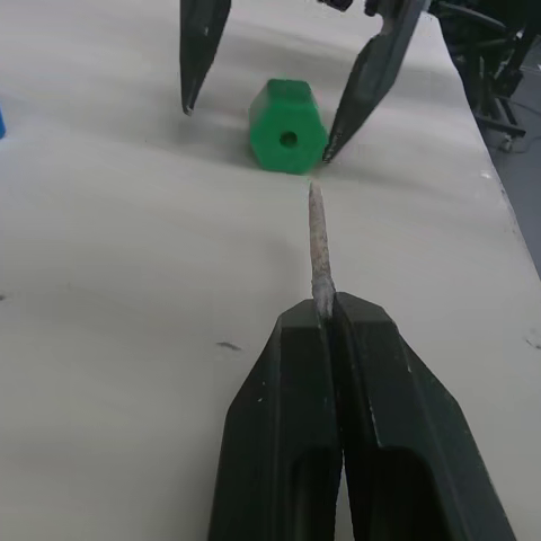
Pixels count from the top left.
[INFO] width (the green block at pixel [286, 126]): 2.8 cm
